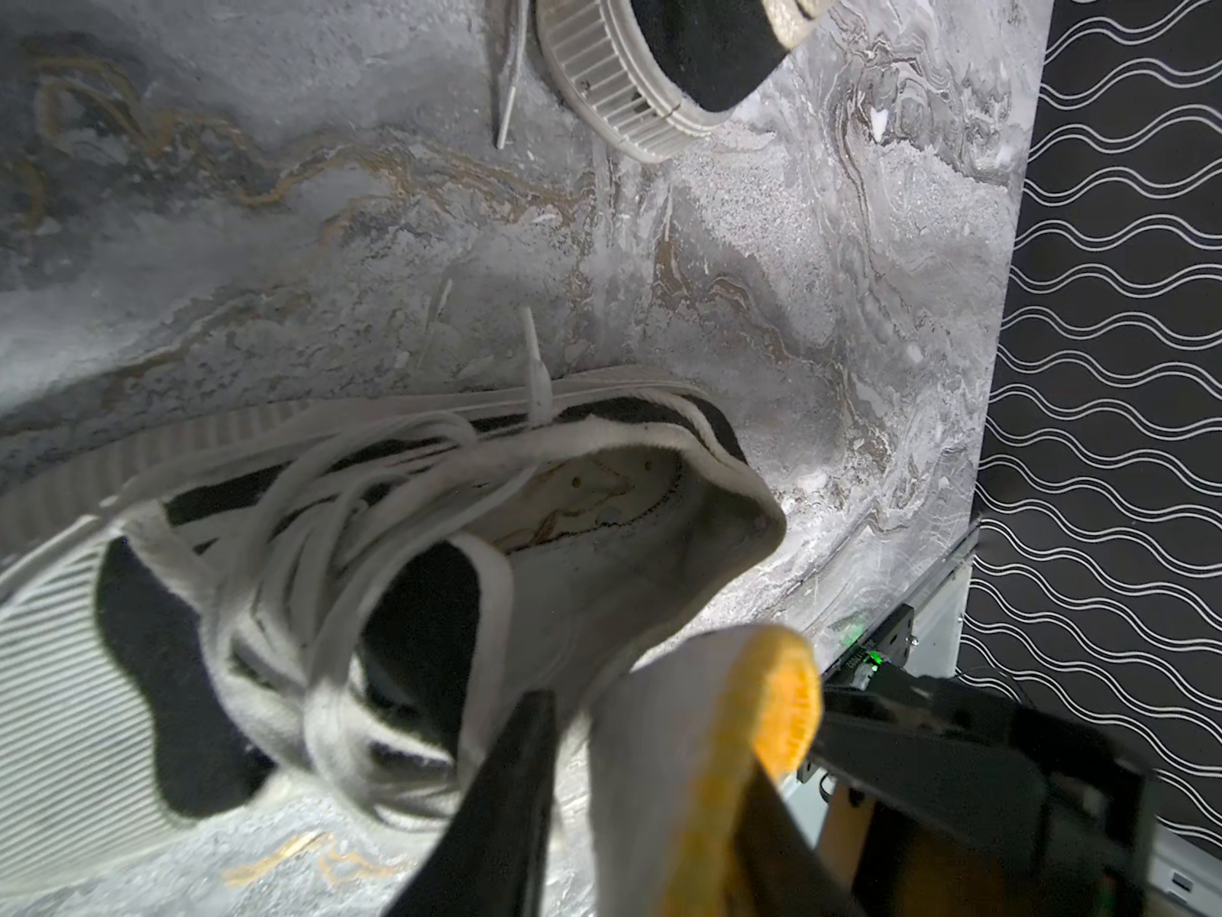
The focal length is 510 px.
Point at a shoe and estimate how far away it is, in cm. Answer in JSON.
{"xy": [293, 587], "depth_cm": 9.7}
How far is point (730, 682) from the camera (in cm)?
8.2
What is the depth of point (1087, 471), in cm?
52.7
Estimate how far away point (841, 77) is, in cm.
28.3
